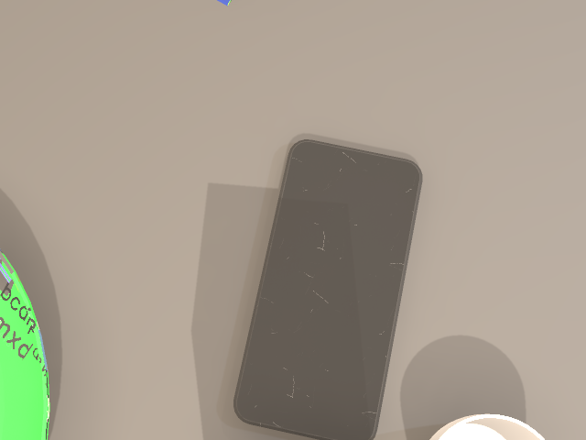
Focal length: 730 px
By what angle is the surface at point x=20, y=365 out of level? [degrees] 27
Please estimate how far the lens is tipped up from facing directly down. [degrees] 12
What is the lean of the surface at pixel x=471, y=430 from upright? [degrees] 90
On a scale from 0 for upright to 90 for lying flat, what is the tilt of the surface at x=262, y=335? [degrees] 90
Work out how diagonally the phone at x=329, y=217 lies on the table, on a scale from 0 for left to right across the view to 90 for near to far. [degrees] 78
